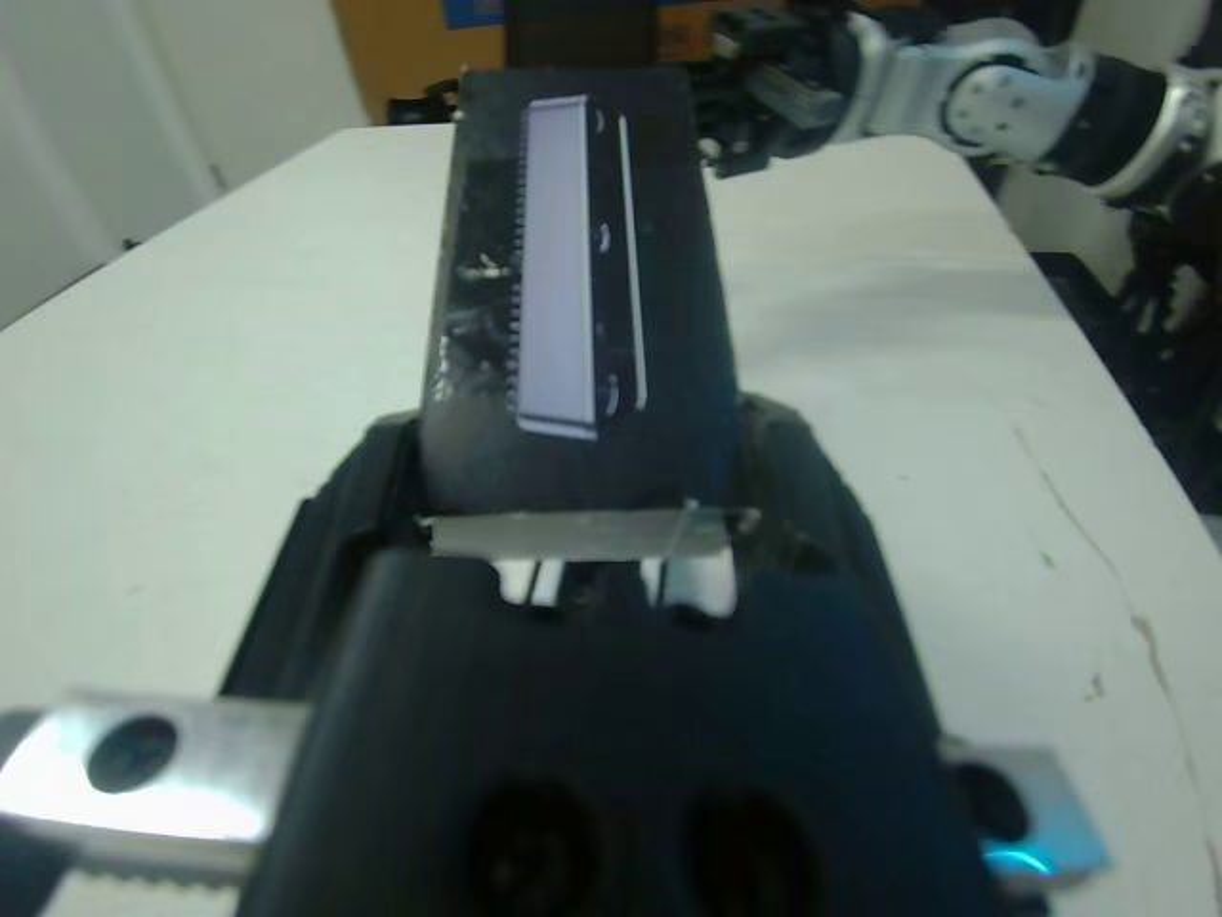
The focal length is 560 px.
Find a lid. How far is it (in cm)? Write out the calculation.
Pixel: (575, 266)
Opposite edges: (434, 313), (724, 313)
Span in the image = 724 - 434 = 290 px
Physical span ≈ 5.2 cm
Depth = focal length · physical span / span in the image = 560 · 5.2 / 290 = 10.0 cm
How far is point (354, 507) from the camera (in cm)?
7.8
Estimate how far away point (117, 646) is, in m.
0.229
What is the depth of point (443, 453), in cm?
9.2
